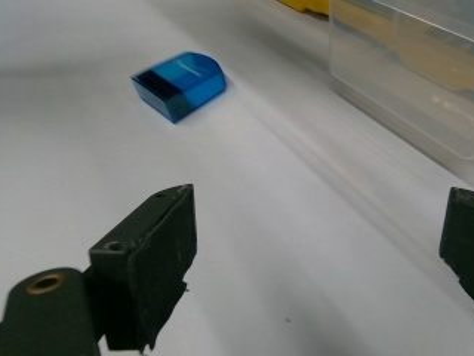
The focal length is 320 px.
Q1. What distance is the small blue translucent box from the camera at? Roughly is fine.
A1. 10in

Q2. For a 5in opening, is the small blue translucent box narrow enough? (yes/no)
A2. yes

